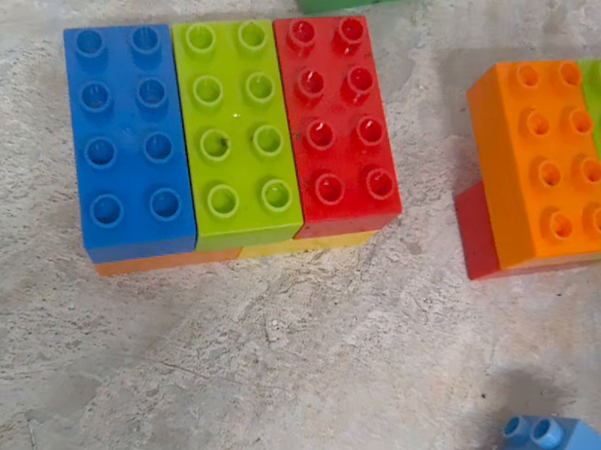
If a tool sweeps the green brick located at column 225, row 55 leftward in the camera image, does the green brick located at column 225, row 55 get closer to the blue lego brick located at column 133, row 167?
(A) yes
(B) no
A
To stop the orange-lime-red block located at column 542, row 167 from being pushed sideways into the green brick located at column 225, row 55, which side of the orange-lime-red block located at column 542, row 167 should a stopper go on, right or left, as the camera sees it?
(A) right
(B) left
B
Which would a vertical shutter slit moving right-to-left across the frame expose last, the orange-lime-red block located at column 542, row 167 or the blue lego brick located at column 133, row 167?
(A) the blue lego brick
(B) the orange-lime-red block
A
